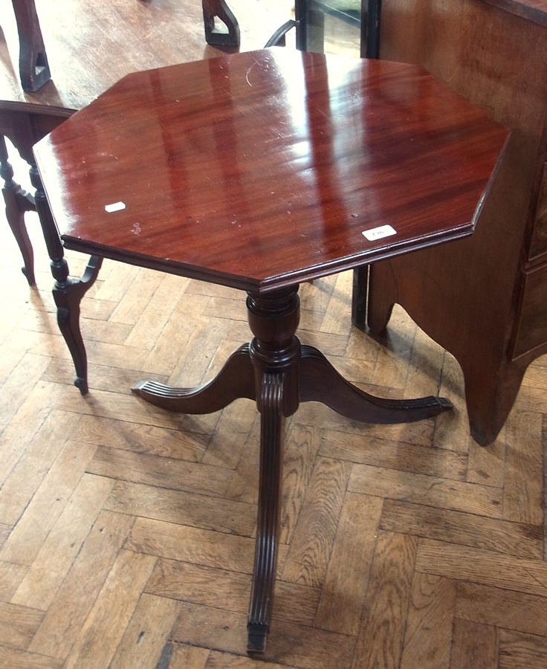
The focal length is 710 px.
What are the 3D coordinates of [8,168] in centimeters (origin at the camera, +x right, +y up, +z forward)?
(-77, 48, 208)

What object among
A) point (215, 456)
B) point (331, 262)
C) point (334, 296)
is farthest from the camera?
point (334, 296)

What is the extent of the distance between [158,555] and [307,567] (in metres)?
0.34

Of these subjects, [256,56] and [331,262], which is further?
[256,56]

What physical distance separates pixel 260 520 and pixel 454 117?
0.93 meters

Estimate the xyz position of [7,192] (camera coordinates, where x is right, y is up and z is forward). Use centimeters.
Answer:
(-79, 42, 213)

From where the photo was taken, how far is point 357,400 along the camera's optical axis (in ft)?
5.92

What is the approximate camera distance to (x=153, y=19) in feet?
6.57

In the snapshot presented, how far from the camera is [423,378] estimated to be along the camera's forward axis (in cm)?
206

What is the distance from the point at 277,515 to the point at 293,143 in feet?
2.64

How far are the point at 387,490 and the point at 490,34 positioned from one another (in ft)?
3.43

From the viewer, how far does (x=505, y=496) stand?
174 centimetres

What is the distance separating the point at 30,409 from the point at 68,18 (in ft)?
3.68

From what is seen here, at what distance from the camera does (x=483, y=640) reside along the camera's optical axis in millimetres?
1472

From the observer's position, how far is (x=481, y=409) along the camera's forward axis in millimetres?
1796

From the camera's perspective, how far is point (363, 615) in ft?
4.99

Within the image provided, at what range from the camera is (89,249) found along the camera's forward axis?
3.61 feet

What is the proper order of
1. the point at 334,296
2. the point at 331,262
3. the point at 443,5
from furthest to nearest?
the point at 334,296
the point at 443,5
the point at 331,262

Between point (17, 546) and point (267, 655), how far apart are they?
65 centimetres

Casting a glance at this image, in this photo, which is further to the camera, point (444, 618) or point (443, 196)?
point (444, 618)

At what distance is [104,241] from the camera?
1.09 meters

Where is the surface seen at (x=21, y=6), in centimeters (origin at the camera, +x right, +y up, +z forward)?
(-56, 73, 159)

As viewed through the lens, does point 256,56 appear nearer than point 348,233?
No
